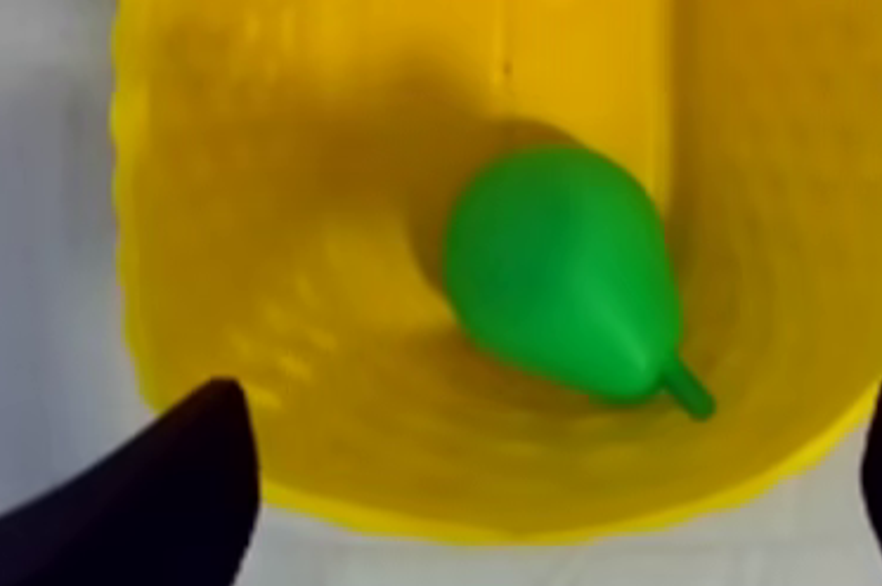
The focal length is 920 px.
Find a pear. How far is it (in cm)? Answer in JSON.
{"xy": [566, 270], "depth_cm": 24.7}
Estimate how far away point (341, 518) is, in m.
0.20
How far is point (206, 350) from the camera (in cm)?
21.5
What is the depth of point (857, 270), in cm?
22.8
